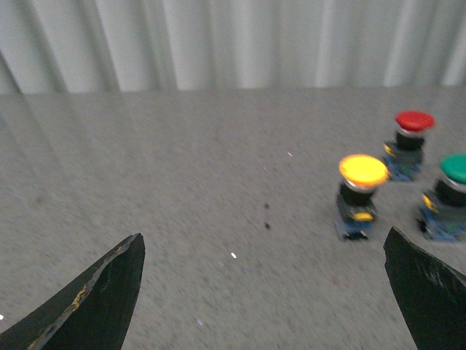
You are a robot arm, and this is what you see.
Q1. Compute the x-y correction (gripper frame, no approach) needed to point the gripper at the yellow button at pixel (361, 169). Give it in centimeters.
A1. The in-plane displacement from the gripper axis to the yellow button at pixel (361, 169) amounts to 10.1 cm to the right and 4.6 cm down.

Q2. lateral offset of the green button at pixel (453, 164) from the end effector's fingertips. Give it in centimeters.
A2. Centering the tool tip on the green button at pixel (453, 164) calls for a sideways translation of 17.8 cm to the right.

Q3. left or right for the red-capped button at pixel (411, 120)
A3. Compared with the jaws, the red-capped button at pixel (411, 120) is off to the right.

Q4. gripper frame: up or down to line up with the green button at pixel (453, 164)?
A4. In the gripper frame, the vertical direction toward the green button at pixel (453, 164) is down.

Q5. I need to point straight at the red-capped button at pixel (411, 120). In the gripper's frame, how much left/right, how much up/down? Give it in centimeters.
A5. The alignment correction needed for the red-capped button at pixel (411, 120) in the gripper's own frame is 18.6 cm to the right and 3.2 cm down.

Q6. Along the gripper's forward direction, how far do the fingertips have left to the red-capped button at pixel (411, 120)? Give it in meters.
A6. The fingertips would draw level with the red-capped button at pixel (411, 120) after a forward move of 0.225 m.

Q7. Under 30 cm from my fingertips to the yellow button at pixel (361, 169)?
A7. yes

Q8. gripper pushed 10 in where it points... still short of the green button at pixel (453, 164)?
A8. no

